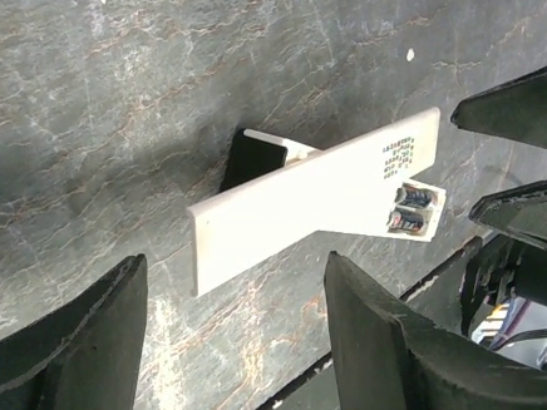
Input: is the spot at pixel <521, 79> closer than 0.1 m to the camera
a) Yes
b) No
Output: b) No
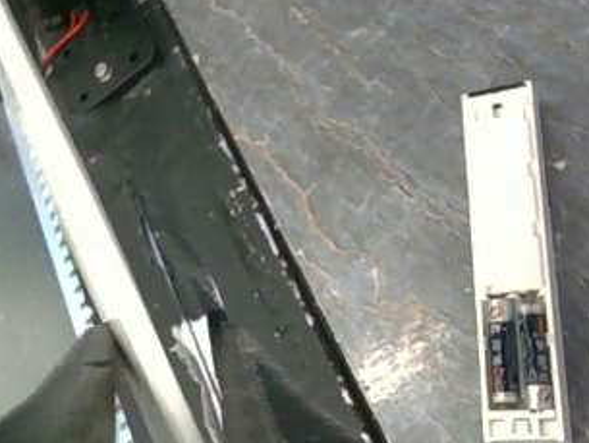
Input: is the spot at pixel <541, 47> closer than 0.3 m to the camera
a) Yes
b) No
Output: b) No
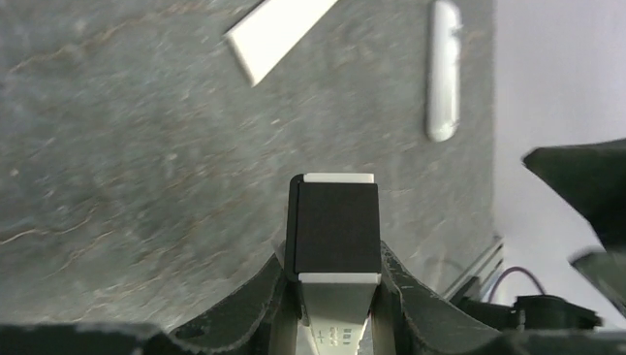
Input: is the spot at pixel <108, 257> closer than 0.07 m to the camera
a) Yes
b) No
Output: b) No
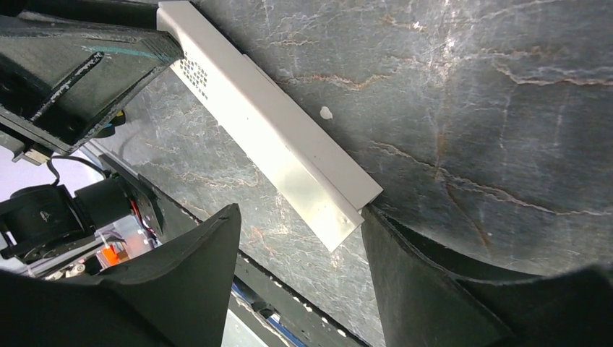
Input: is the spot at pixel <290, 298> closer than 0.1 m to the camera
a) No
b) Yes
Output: a) No
